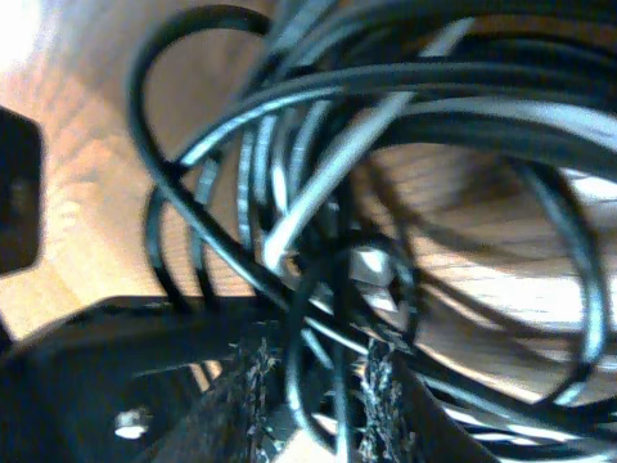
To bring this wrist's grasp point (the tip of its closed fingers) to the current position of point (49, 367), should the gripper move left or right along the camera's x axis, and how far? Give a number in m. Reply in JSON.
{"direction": "left", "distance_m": 0.053}

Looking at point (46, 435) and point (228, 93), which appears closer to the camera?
point (46, 435)

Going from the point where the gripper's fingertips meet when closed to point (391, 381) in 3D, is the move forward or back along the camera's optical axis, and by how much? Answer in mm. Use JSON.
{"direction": "back", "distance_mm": 20}

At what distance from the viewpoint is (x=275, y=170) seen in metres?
0.104

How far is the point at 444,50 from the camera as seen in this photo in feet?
0.244

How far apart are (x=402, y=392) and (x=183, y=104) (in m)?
0.120

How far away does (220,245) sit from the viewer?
92 mm

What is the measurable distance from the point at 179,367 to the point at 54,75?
0.188 meters

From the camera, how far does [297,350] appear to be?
103 millimetres

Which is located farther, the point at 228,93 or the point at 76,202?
the point at 76,202

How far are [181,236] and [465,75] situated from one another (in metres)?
0.184

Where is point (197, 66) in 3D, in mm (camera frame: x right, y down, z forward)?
(-34, -51, 128)

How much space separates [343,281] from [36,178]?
3.49 inches

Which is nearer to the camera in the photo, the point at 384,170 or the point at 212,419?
the point at 212,419

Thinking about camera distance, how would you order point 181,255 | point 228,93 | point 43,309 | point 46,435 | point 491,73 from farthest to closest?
point 43,309 → point 181,255 → point 228,93 → point 46,435 → point 491,73

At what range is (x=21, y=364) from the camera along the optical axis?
0.279ft

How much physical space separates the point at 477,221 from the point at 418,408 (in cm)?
4.5

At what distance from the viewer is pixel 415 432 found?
0.060 metres

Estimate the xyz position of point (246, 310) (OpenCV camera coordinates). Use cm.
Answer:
(-1.7, 2.1, 11.4)

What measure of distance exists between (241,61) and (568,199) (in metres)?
0.086

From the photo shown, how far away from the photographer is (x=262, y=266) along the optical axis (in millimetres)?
99

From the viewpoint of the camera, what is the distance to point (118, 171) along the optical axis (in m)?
0.228

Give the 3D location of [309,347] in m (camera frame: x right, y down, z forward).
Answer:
(0.000, 0.030, 0.107)

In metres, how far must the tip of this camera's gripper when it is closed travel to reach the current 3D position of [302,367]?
0.010

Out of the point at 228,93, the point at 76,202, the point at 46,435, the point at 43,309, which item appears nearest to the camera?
the point at 46,435

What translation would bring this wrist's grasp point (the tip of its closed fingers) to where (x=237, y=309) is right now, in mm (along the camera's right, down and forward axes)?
(-19, -13, 19)

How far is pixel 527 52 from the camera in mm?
68
